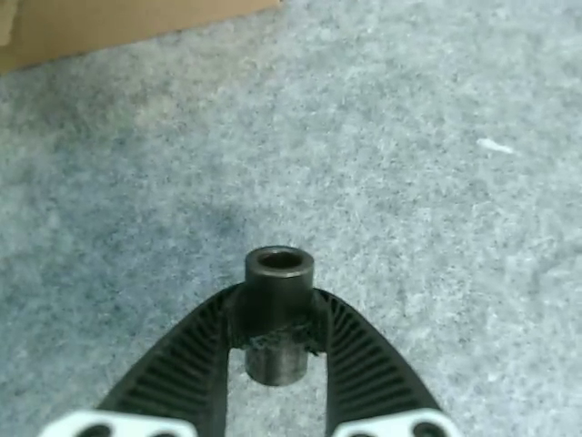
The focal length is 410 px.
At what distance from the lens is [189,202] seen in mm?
157

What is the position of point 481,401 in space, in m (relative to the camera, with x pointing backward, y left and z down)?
(-0.150, -0.065, 0.066)

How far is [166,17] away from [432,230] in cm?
12.6

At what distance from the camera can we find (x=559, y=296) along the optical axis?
0.151m

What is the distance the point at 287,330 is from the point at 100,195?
99mm

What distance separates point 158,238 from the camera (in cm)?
15.6

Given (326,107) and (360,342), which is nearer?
(360,342)

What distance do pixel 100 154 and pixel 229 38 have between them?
67 millimetres

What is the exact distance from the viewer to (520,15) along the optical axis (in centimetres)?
15.7

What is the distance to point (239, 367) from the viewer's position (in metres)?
0.153

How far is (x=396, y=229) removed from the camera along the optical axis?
15.4 centimetres

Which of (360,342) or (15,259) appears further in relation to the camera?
(15,259)

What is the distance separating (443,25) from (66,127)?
150 mm

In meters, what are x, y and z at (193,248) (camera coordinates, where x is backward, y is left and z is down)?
(-0.155, 0.041, 0.011)

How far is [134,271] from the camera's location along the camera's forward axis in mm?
156

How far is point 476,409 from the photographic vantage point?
0.490ft

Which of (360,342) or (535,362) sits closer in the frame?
(360,342)

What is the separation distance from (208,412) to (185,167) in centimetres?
10.1

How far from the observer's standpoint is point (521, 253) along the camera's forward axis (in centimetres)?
15.2

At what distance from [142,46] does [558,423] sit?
0.211m

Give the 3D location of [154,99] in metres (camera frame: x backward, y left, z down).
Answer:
(-0.159, 0.057, -0.046)
